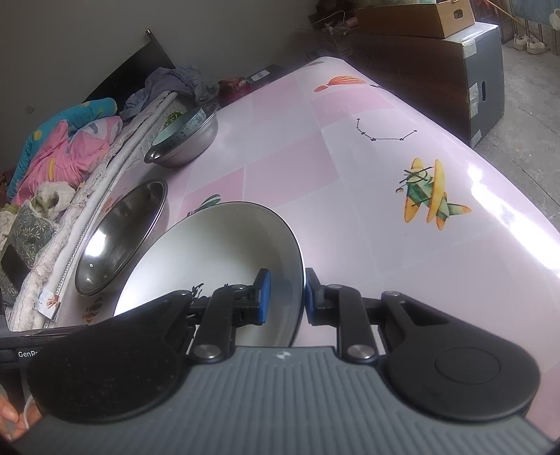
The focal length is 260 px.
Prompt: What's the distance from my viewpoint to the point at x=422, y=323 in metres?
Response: about 0.07 m

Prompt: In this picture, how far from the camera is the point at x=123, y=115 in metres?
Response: about 1.31 m

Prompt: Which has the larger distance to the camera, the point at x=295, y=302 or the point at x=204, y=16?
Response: the point at x=204, y=16

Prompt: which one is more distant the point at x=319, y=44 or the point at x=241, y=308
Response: the point at x=319, y=44

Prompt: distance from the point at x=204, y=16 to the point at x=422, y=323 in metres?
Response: about 2.05 m

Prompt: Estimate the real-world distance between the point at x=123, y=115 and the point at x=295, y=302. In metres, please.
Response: about 1.67 m

